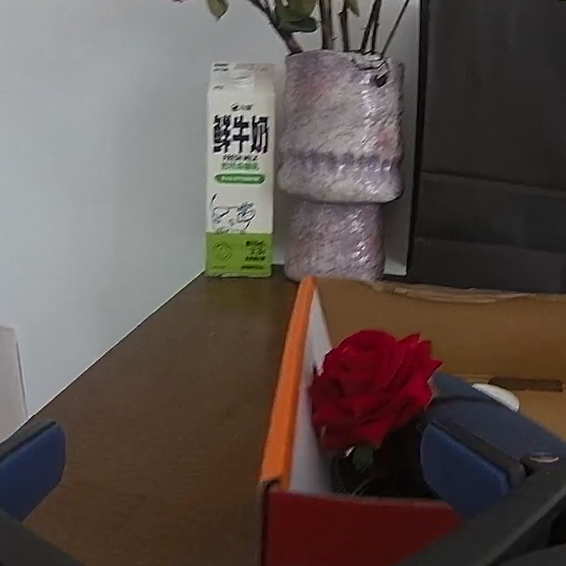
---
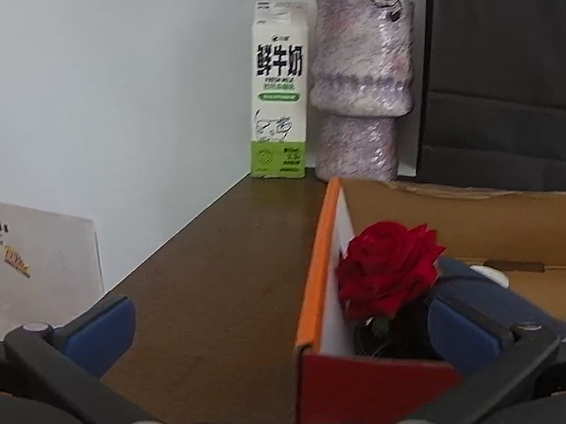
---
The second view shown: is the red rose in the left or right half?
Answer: right
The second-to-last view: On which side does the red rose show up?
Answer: right
